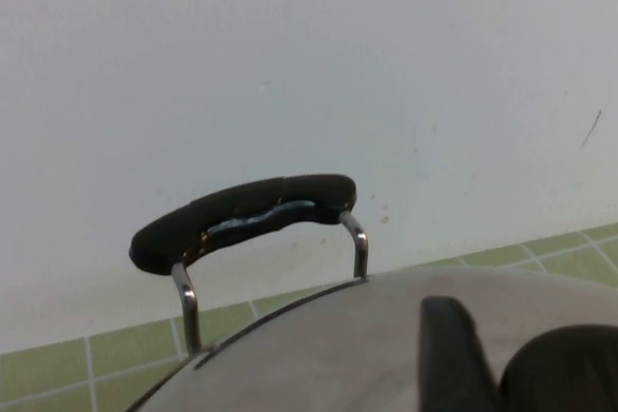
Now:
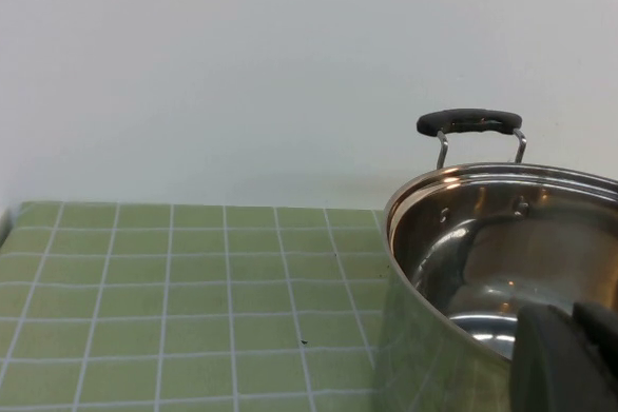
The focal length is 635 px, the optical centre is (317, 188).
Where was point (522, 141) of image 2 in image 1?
[359, 239]
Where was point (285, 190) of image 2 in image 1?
[6, 329]
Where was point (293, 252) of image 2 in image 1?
out of view
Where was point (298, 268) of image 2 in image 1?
out of view
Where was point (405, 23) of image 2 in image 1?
[137, 23]
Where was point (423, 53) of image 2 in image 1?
[185, 68]
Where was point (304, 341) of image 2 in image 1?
out of view
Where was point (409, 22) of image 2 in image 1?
[144, 20]
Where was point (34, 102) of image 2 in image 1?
out of view
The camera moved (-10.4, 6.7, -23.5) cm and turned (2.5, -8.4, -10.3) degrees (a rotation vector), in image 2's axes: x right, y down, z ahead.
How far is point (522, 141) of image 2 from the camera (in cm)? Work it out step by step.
Match in image 1: (359, 239)
Lens distortion: small
Corrected for the turn = (359, 239) rotated by (-2.5, 8.4, 10.3) degrees = (441, 284)
Shift in y = 284 - 141 = 143 px
Pixels from centre = 284 - 188 = 96 px
Depth = (focal length * move down - pixels from centre * move ahead) / shift = (635 * 6.7 - 96 * (-23.5)) / 143 = (4254.5 - (-2256)) / 143 = 6510.5 / 143 = 45.5 cm
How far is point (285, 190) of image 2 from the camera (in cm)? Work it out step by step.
Match in image 1: (6, 329)
Lens distortion: small
Corrected for the turn = (6, 329) rotated by (-2.5, 8.4, 10.3) degrees = (91, 302)
Shift in x = 91 - 285 = -194 px
Pixels from centre = 91 - 317 = -226 px
Depth = (focal length * move right - pixels from centre * move ahead) / shift = (635 * (-10.4) - (-226) * (-23.5)) / (-194) = (-6604 - 5311) / (-194) = -11915 / (-194) = 61.4 cm
